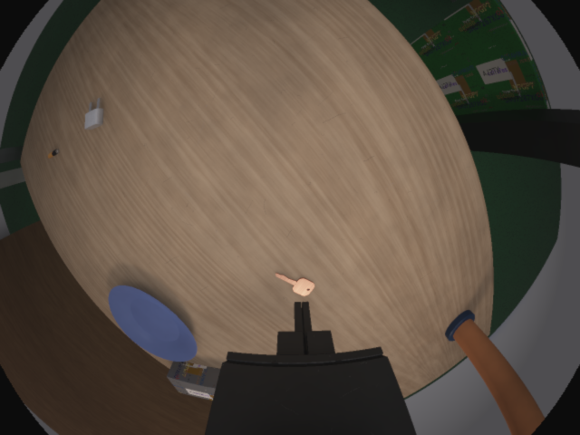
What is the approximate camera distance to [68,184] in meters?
0.201

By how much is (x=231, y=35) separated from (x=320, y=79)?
0.123 metres

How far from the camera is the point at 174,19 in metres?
0.146

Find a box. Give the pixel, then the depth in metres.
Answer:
[194,379], 0.283 metres

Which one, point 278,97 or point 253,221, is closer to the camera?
point 278,97

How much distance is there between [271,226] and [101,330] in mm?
815

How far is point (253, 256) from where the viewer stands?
0.245 meters

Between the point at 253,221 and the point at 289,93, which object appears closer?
the point at 289,93

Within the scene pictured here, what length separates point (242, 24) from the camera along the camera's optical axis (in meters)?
0.160

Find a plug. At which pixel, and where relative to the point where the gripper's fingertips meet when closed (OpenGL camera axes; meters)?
(94, 116), offset (-0.282, 0.210, -0.016)

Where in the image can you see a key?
(299,285)

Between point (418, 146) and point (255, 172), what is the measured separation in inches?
8.10

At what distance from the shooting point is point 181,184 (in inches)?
8.51

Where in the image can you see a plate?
[151,324]

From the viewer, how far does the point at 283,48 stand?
0.174 metres

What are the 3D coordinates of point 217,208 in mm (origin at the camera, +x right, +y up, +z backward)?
(-84, 10, -226)

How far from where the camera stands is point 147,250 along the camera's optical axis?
0.240 m

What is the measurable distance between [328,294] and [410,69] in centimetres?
33.1

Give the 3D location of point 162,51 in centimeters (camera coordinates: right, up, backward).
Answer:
(-16.6, 21.6, -16.1)

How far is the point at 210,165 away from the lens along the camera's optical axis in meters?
0.212
